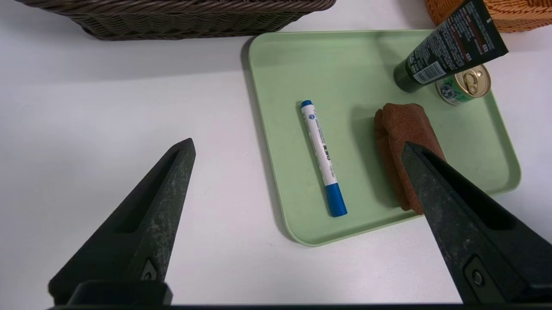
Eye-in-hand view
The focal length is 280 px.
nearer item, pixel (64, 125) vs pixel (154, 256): Pixel (154, 256)
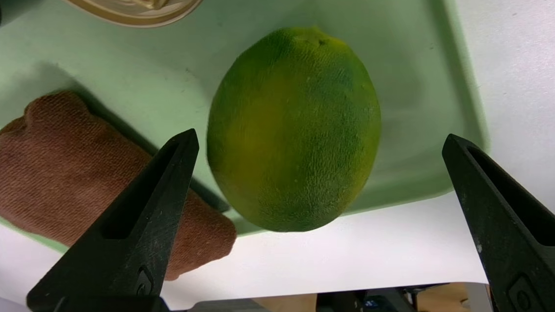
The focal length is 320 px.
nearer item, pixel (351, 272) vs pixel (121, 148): Pixel (121, 148)
